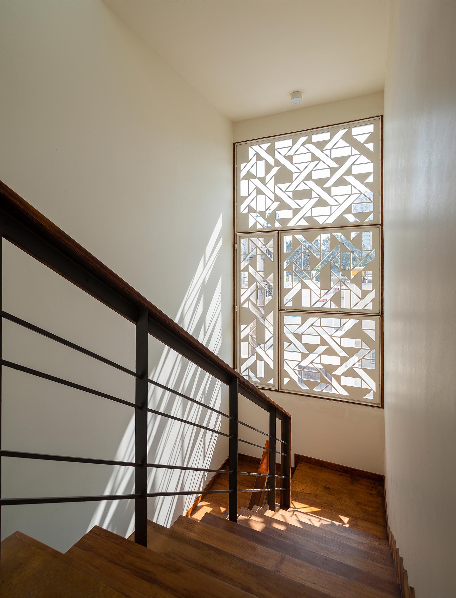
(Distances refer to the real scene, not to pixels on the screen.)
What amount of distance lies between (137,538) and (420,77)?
1.51 m

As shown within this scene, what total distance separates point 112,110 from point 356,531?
321 cm

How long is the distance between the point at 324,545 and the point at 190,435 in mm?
1466

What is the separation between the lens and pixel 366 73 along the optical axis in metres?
2.96

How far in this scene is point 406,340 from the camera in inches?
47.9

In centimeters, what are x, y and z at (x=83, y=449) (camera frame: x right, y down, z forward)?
(-79, 82, 189)

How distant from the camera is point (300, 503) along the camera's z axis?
9.94ft

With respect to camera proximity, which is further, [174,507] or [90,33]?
[174,507]

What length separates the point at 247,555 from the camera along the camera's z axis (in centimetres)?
132

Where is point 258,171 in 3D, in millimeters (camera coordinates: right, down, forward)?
(337, -1391, 3758)

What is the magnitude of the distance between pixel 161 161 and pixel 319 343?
89.5 inches

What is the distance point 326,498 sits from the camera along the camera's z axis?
310 cm

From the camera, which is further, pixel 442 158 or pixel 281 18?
pixel 281 18

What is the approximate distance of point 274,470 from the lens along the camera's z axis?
6.69 feet

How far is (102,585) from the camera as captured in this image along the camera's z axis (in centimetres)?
69

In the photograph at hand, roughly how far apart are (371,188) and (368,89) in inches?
35.1

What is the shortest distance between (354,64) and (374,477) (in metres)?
3.73

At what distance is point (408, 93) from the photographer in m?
1.14

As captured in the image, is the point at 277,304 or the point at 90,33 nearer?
the point at 90,33

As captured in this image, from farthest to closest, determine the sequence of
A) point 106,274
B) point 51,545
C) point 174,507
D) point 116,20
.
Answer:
point 174,507 > point 116,20 > point 51,545 > point 106,274

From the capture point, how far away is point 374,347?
3328 millimetres

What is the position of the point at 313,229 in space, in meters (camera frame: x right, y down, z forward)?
(0.87, -0.70, 3.51)

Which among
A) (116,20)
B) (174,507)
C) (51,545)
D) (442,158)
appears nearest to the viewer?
(442,158)
